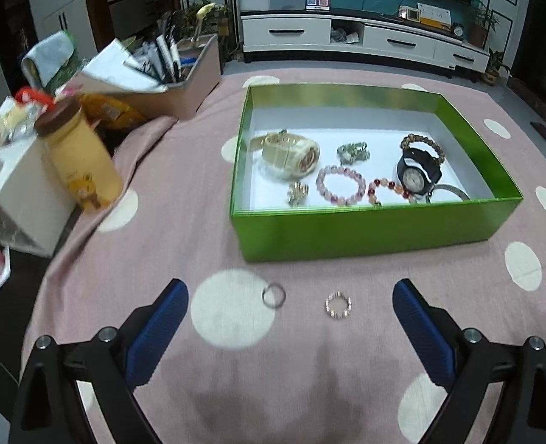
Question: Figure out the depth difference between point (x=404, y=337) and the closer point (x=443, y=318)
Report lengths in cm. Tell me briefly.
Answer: 10.7 centimetres behind.

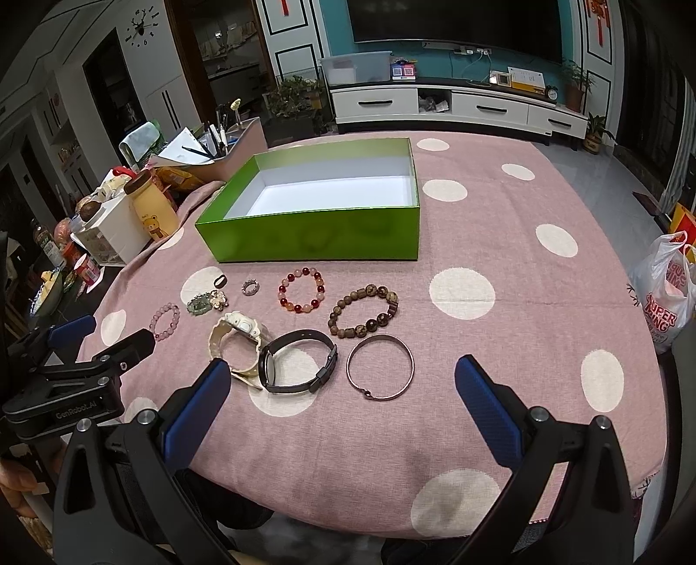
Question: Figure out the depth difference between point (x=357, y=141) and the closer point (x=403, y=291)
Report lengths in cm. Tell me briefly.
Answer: 11.2 centimetres behind.

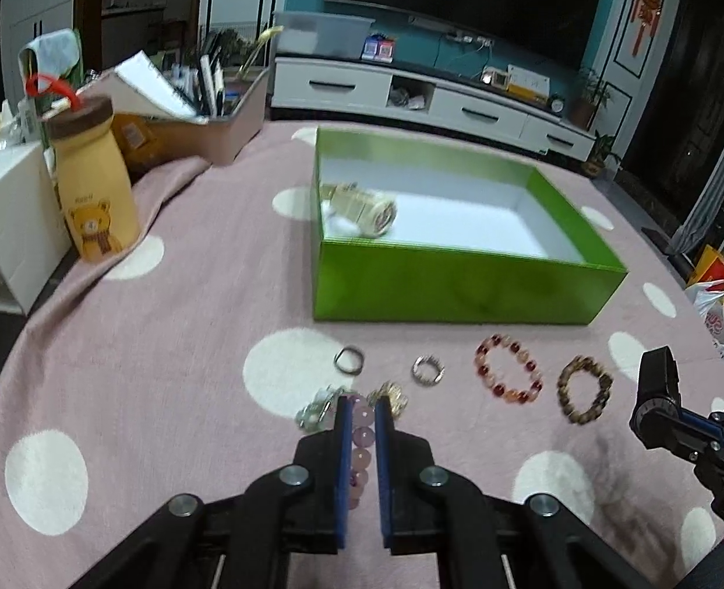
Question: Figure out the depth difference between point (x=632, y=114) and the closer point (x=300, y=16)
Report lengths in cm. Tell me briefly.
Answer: 61.0 centimetres behind.

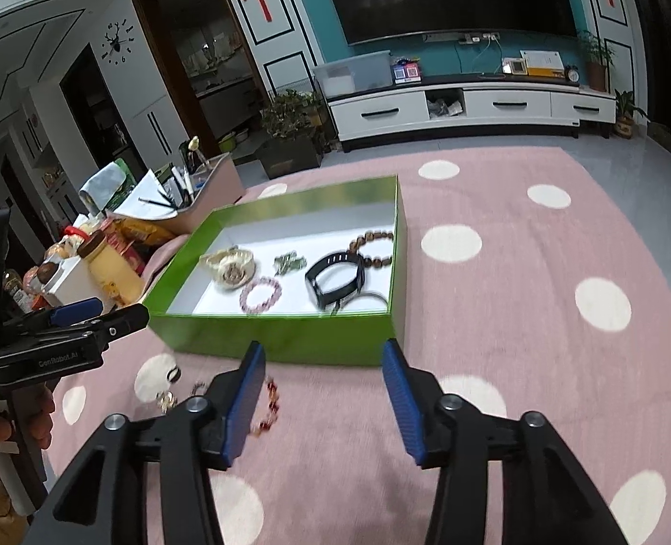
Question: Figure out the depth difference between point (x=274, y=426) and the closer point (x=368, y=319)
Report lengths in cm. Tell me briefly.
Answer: 2.9 centimetres behind.

